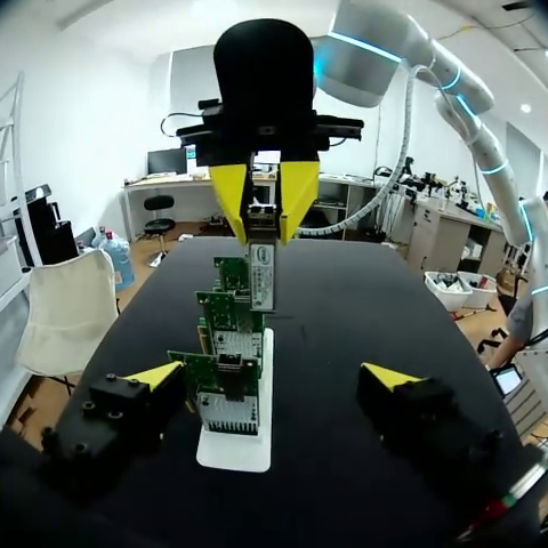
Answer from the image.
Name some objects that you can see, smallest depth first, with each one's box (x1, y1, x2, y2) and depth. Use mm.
1. white basket: [425, 272, 473, 312]; 1511 mm
2. grey cabinet: [406, 204, 506, 276]; 1588 mm
3. blue water bottle: [100, 231, 135, 291]; 1662 mm
4. black stool: [144, 195, 176, 268]; 1973 mm
5. black computer monitor: [147, 148, 187, 175]; 2723 mm

